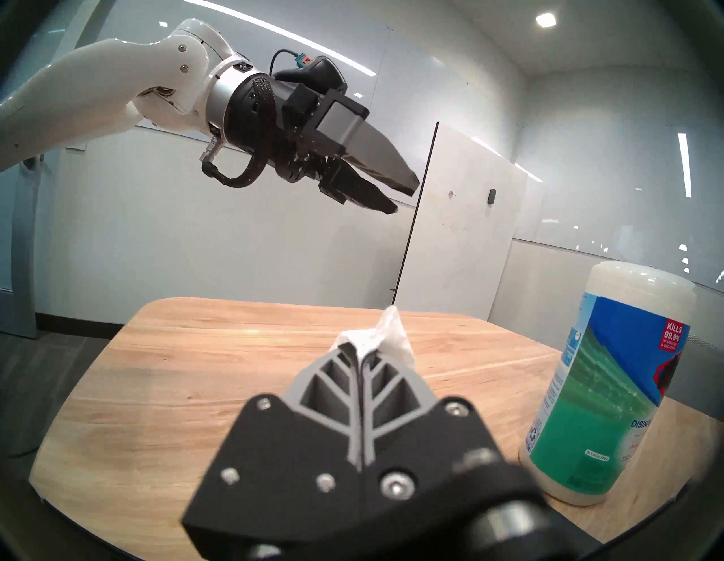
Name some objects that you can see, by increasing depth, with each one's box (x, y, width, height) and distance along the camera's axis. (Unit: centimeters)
1. white board panel: [35, 128, 379, 195], 134.9 cm
2. white board panel: [394, 124, 134, 195], 217.9 cm

